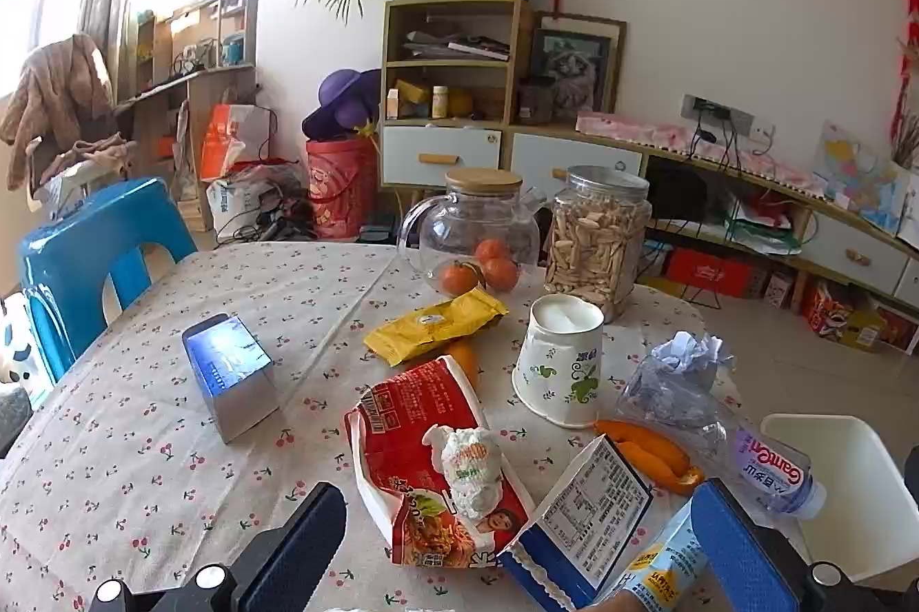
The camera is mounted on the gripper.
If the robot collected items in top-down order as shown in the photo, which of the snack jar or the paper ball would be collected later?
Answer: The paper ball
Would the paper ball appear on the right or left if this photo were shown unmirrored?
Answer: Right
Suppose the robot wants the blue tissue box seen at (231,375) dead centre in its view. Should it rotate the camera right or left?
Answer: Left
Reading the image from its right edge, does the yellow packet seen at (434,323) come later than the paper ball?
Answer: Yes
